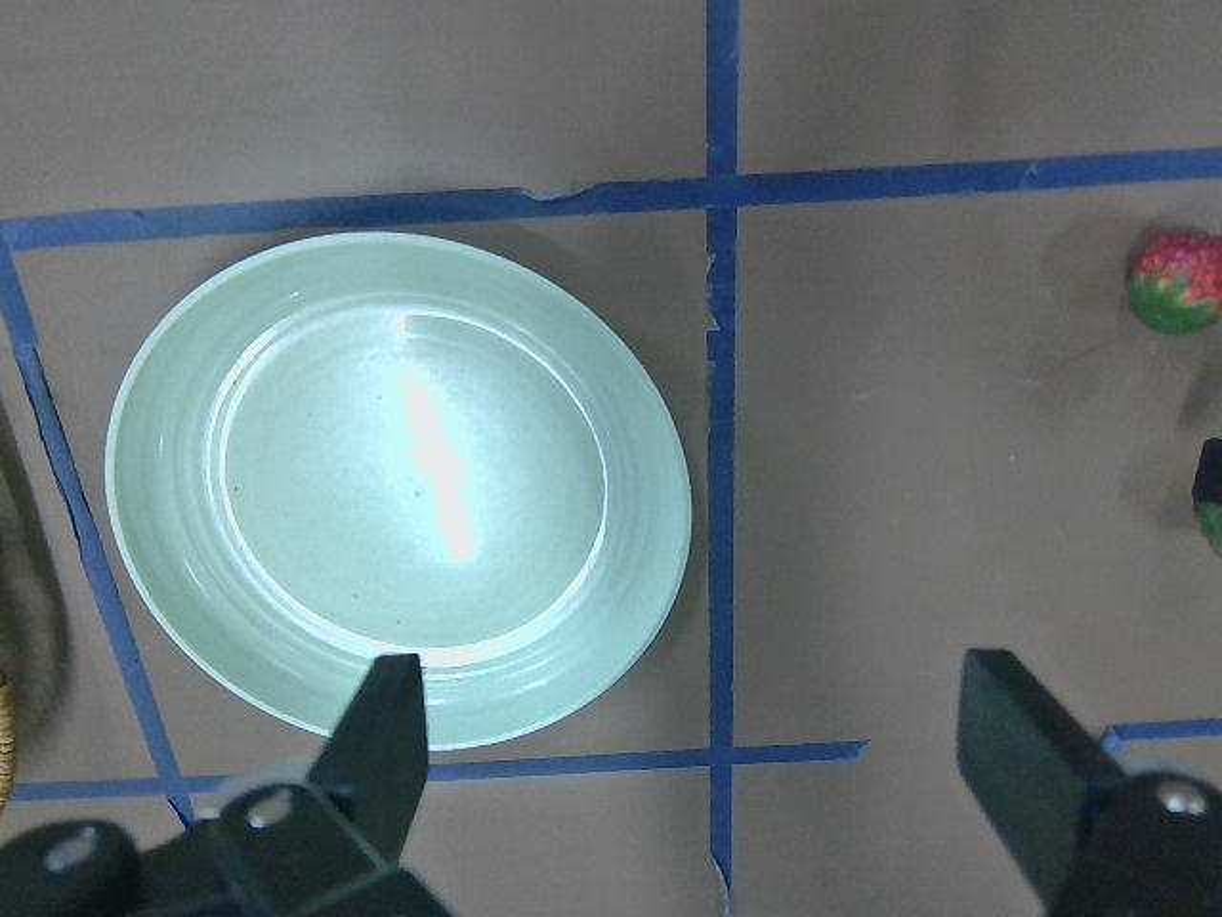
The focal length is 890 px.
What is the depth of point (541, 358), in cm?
29.9
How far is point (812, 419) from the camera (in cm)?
31.9
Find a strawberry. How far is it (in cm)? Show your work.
Pixel: (1177, 272)
Opposite edges: (1175, 235), (1175, 333)
Size in the image = 333 - 235 = 98 px
Physical size ≈ 3.1 cm
Depth = focal length × physical size / size in the image = 890 × 3.1 / 98 = 28.2 cm
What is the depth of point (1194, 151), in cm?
28.4
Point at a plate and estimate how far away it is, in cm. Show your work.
Pixel: (384, 444)
Opposite edges: (108, 449), (691, 527)
Size in the image = √((691 - 108)² + (527 - 449)²) = 588 px
Physical size ≈ 19.5 cm
Depth = focal length × physical size / size in the image = 890 × 19.5 / 588 = 29.5 cm
